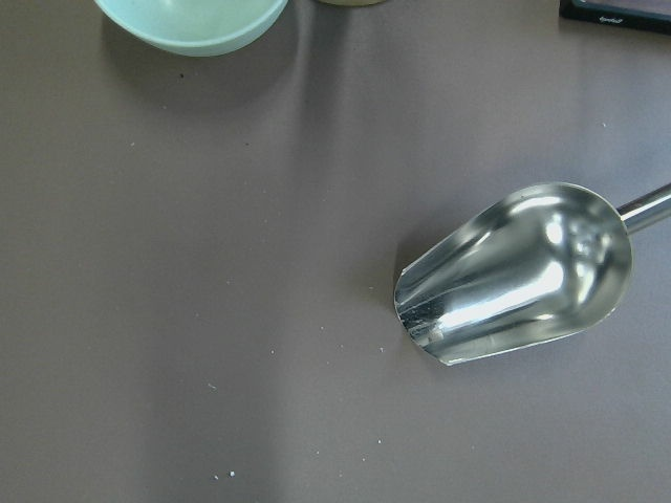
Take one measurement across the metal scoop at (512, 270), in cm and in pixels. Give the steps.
True span: about 15.1 cm
Edges: (394, 300), (630, 241)
Span in pixels = sqrt((630 - 394)^2 + (300 - 241)^2) = 243 px
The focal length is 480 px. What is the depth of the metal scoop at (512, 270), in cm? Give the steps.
Distance from the camera = focal length * true span / span in pixels = 480 * 15.1 / 243 = 29.8 cm
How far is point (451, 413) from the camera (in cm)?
33.4
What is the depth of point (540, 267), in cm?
31.1
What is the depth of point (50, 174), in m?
0.33
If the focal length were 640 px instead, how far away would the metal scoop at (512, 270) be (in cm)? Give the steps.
Distance from the camera = focal length * true span / span in pixels = 640 * 15.1 / 243 = 39.8 cm
